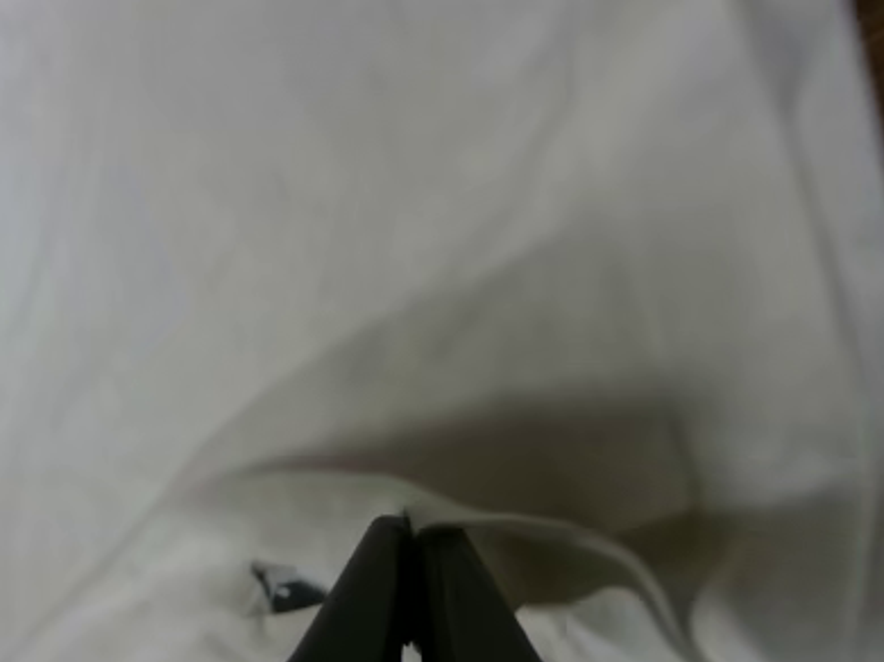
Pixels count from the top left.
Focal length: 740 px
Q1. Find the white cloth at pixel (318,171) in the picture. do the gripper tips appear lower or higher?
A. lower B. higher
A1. A.

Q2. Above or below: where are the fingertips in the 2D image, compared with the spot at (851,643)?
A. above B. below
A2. A.

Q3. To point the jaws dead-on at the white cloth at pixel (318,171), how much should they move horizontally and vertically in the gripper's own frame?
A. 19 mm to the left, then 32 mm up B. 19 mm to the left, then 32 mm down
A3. A.

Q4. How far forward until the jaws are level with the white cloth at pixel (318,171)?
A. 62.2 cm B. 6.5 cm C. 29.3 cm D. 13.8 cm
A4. B.

